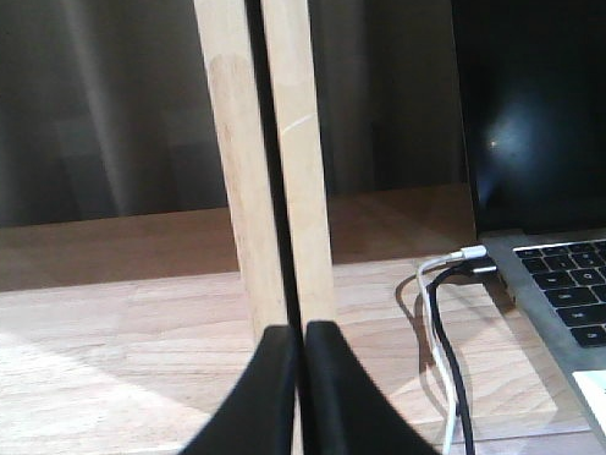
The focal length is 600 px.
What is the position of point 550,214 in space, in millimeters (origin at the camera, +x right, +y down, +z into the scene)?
(189, -10, 468)

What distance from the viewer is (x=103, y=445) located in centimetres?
33.3

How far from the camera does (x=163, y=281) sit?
479 mm

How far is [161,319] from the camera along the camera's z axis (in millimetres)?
431

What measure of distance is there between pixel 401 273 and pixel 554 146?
0.153 meters

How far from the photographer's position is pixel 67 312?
453mm

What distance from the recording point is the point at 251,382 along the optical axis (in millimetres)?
94

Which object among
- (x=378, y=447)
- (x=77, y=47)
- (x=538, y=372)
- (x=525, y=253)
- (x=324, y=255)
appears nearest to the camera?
(x=378, y=447)

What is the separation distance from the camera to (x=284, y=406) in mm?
87

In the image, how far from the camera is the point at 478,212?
1.536 ft

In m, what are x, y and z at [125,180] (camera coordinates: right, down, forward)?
(-0.195, -0.051, 0.663)

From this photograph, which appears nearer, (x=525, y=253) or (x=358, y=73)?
(x=525, y=253)

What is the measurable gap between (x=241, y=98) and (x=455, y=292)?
276 millimetres

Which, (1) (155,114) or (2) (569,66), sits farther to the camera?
(1) (155,114)

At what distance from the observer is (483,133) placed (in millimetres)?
467

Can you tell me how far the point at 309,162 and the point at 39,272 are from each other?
393 mm

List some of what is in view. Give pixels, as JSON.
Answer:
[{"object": "grey curtain", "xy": [56, 69]}]

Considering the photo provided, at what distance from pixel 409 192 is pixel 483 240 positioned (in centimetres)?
14.4
